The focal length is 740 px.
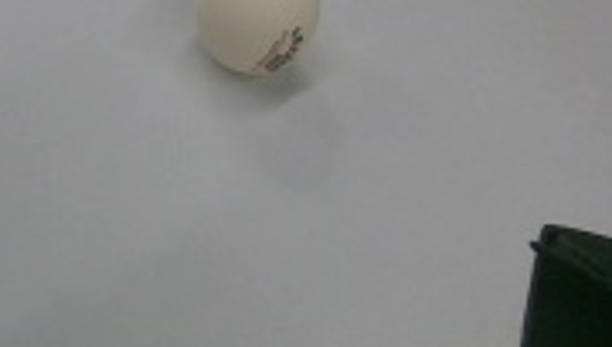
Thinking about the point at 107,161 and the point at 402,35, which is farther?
the point at 402,35

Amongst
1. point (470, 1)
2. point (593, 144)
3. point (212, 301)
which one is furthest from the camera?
point (470, 1)

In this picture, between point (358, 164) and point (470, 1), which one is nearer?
point (358, 164)

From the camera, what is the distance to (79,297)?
0.186 metres

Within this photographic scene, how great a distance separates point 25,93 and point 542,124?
0.179 m

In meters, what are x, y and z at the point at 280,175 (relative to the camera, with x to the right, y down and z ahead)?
(-0.009, 0.001, 0.232)

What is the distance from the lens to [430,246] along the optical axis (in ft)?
0.765

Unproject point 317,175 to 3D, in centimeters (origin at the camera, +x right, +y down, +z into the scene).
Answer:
(0.3, 0.1, 23.7)

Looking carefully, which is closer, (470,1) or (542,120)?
(542,120)

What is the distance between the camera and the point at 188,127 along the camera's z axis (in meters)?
0.234

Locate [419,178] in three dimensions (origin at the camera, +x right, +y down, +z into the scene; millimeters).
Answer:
(35, 2, 249)

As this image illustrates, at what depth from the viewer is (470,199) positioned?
25.0 cm

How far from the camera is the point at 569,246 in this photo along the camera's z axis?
83 millimetres

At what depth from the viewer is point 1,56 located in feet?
0.748

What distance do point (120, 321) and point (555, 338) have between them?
5.05 inches

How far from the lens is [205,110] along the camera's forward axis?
0.787ft

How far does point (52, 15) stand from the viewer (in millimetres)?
246

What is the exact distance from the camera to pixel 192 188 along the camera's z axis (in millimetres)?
219

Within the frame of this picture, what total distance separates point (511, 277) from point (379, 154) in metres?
0.055

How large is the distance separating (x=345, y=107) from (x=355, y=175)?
2.9 cm

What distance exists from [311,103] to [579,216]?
0.306 feet

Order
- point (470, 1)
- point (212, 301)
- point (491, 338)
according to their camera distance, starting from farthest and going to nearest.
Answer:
point (470, 1) → point (491, 338) → point (212, 301)

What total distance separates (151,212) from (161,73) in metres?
0.057
